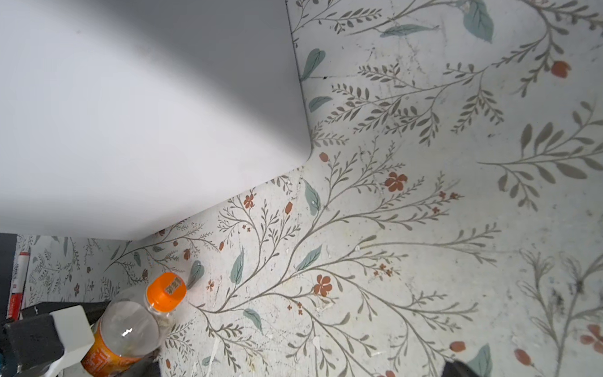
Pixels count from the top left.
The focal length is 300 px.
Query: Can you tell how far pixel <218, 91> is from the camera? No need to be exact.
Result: ~170 mm
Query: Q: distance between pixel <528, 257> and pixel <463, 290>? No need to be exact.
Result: ~38 mm
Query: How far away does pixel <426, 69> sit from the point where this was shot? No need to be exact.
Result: ~219 mm
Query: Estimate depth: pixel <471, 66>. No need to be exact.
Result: ~203 mm
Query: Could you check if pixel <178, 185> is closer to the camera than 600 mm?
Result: Yes
